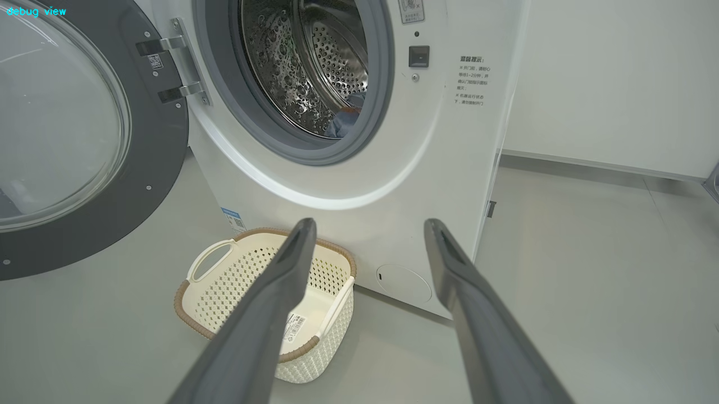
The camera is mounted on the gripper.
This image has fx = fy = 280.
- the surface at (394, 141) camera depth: 37.3 cm
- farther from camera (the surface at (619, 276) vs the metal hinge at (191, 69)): the surface at (619, 276)
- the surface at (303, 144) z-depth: 48.4 cm
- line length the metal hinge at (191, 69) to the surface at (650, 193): 125.6 cm
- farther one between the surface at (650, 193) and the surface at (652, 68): the surface at (650, 193)
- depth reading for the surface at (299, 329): 55.4 cm
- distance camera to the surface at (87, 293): 66.7 cm
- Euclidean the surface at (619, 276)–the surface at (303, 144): 74.4 cm
